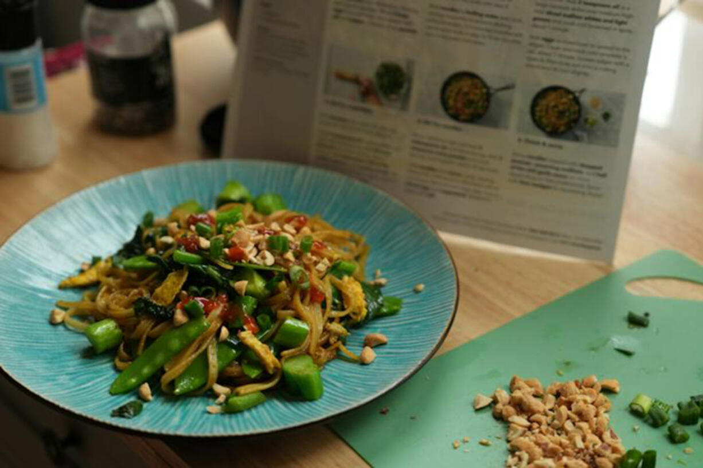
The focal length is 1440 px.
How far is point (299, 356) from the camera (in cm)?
78.6
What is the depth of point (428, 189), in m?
0.926
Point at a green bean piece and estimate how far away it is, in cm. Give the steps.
Location: (158, 355)
Edge pixels: (110, 393), (204, 318)
Span in the image = sqrt((204 - 110)^2 + (393 - 318)^2) = 120 px
True span ≈ 6.5 cm
Distance = focal length * true span / span in the image = 1440 * 6.5 / 120 = 78.0 cm
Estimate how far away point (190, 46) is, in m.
1.150
